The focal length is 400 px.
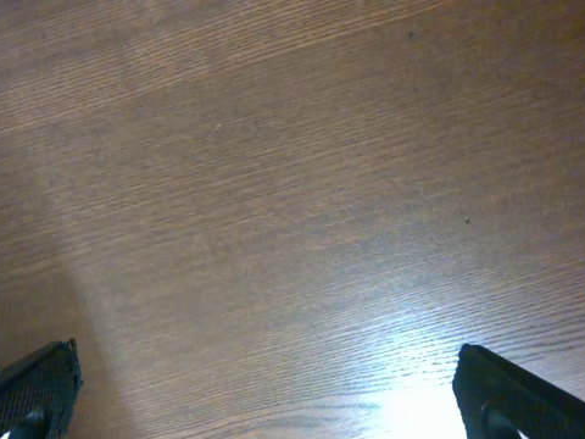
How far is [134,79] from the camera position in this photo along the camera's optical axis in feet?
0.883

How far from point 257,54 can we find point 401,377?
0.259 m

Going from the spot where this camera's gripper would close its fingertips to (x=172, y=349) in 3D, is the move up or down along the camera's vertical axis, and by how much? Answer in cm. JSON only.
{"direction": "down", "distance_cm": 6.3}

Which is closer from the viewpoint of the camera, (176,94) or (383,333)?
(176,94)

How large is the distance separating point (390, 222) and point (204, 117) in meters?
0.153

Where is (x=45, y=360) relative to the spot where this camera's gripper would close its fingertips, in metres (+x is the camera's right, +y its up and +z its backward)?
(-0.044, 0.005, 0.016)

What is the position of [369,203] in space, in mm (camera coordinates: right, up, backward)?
(55, 12, -289)

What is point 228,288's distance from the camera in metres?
0.288

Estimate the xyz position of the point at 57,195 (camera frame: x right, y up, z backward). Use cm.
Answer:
(-17.0, 1.7, -27.3)

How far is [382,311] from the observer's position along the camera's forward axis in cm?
29.8

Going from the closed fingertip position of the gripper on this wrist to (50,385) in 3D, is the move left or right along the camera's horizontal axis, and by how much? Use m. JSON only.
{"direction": "left", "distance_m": 0.044}

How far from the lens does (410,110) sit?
0.285 meters

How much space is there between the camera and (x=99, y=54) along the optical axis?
266 millimetres

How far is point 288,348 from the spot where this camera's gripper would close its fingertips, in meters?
0.210

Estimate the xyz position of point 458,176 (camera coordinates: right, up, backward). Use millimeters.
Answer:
(119, 31, -292)

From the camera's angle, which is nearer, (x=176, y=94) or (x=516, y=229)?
(x=176, y=94)

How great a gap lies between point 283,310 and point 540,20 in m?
0.272

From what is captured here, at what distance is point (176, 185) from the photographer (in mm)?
278

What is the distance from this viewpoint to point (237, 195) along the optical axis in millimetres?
282

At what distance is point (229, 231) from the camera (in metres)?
0.284

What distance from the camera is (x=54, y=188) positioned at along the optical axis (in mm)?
272

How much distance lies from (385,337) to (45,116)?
0.294m

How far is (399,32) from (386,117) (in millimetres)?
59

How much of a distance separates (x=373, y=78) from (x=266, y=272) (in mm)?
157

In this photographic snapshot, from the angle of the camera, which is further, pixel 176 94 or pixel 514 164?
pixel 514 164
